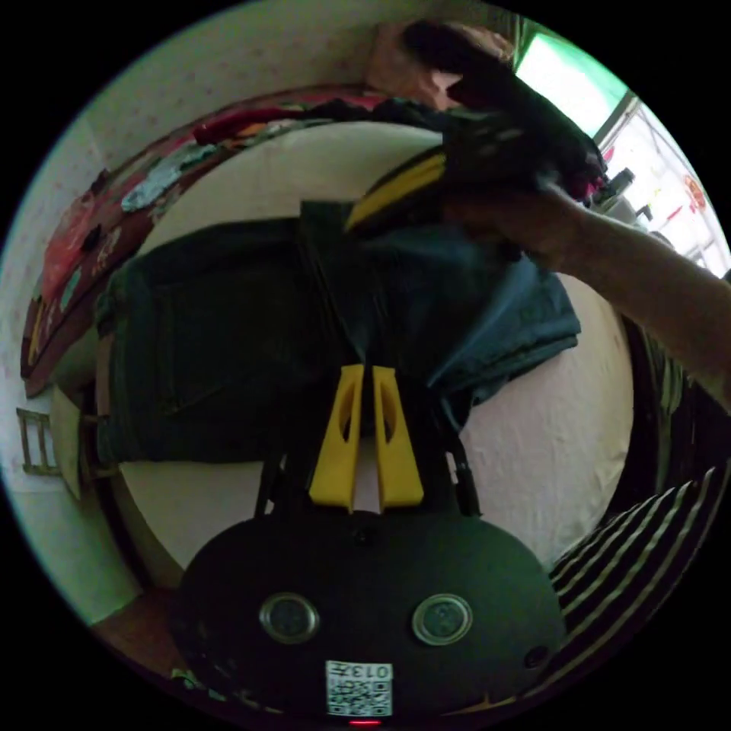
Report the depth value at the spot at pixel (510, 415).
About 24.7 cm.

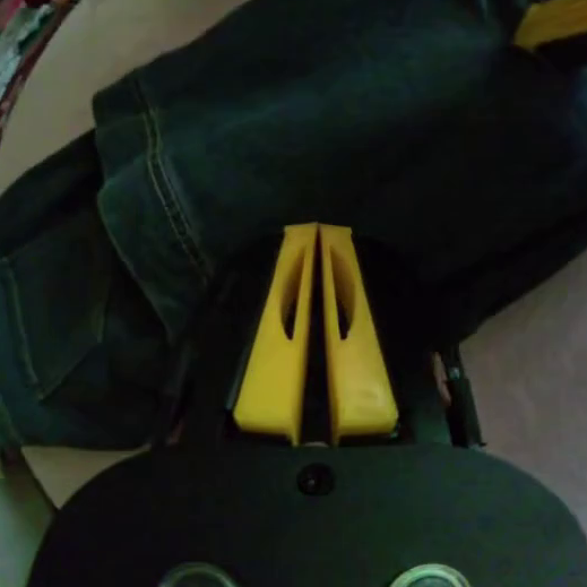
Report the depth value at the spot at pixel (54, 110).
About 34.0 cm.

